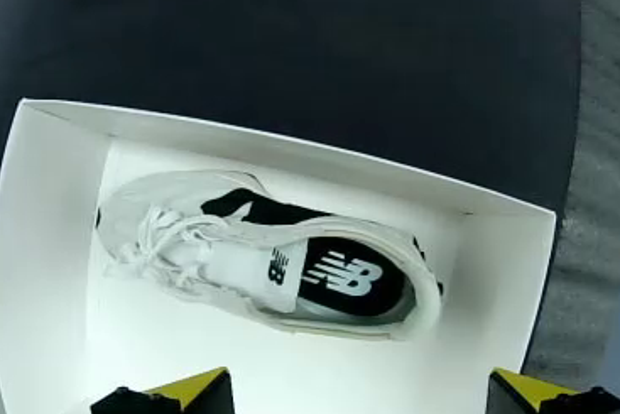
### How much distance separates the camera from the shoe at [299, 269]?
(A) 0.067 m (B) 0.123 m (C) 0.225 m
(C) 0.225 m

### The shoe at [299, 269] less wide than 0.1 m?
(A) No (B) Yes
(B) Yes

